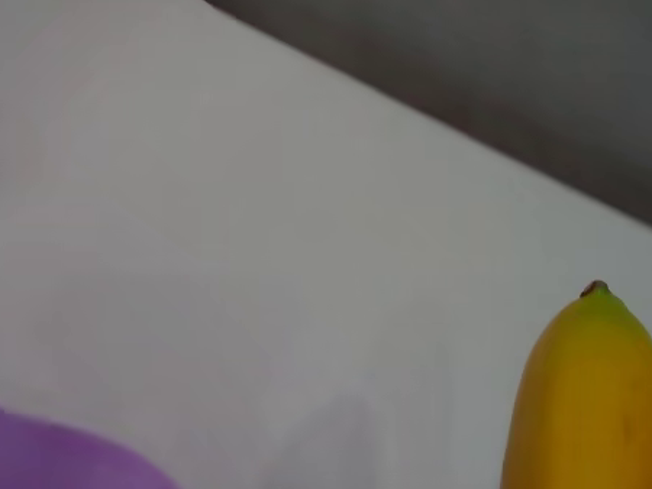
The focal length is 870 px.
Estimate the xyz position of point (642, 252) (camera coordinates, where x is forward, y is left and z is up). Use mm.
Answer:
(436, -160, -4)

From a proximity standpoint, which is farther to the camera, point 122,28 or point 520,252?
point 122,28

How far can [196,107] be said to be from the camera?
17.85 inches

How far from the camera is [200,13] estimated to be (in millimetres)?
521

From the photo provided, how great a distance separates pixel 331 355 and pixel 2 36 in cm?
25.2

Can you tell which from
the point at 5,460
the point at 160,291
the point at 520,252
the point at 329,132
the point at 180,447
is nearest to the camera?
the point at 5,460

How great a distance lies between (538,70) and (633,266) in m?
0.125

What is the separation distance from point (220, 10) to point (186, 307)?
0.239 m

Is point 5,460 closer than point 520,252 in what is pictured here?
Yes

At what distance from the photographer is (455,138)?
475mm

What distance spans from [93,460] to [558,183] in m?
0.350

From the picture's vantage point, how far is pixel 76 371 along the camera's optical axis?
0.323 meters

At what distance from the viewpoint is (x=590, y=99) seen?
47.3 centimetres

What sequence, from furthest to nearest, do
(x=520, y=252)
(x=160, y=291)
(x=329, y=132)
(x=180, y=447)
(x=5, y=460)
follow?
(x=329, y=132), (x=520, y=252), (x=160, y=291), (x=180, y=447), (x=5, y=460)

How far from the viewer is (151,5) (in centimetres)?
51.7

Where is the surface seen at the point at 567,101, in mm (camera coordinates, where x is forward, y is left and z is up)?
(482, -134, 79)

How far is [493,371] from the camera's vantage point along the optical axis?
36.1cm

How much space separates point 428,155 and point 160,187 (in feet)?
0.467

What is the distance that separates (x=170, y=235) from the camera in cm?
38.3

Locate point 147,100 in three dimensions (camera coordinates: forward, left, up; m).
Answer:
(0.450, 0.089, 0.072)

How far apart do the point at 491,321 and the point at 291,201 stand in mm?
109

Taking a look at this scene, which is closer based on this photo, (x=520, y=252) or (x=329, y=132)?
(x=520, y=252)

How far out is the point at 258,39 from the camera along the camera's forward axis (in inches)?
20.10
